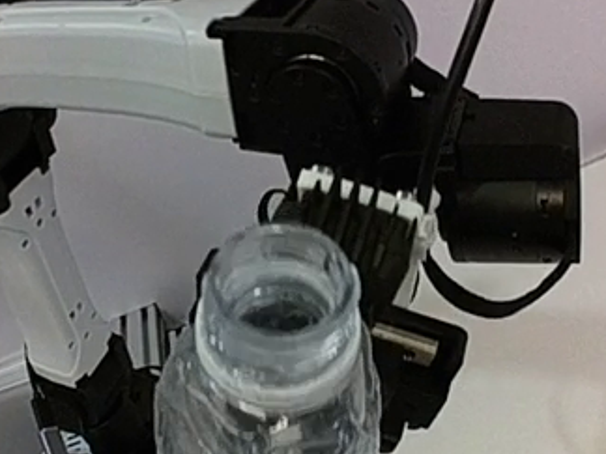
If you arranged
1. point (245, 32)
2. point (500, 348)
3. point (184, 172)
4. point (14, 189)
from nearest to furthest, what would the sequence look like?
point (245, 32), point (14, 189), point (500, 348), point (184, 172)

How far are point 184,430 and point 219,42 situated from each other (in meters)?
0.160

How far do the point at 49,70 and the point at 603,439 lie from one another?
0.485 metres

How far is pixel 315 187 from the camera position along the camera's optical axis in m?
0.152

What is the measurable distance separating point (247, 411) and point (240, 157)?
624 mm

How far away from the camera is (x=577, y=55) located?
76.8 centimetres

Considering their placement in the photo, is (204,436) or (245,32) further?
(245,32)

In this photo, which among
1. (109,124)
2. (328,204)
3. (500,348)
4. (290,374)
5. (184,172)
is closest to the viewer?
(290,374)

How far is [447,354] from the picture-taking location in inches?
8.80

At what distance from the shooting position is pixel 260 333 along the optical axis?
106 millimetres

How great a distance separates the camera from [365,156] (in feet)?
0.778

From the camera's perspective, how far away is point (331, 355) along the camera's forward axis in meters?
0.107

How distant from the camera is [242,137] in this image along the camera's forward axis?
25.9 cm

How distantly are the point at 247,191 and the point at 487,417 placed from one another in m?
0.378

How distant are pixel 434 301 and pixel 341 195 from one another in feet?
1.786

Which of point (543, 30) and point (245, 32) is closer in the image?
point (245, 32)

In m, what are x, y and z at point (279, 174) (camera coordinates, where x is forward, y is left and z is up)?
(0.750, 0.028, 0.062)

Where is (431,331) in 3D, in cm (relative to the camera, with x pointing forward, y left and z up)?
(22.2, -4.6, -3.7)

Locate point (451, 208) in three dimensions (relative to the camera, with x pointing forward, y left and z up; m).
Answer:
(0.257, -0.061, 0.008)

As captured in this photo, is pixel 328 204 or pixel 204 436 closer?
pixel 204 436

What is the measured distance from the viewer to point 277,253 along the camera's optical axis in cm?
11.1

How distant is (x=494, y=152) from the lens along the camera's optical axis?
0.243 meters

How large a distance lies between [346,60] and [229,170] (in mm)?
514
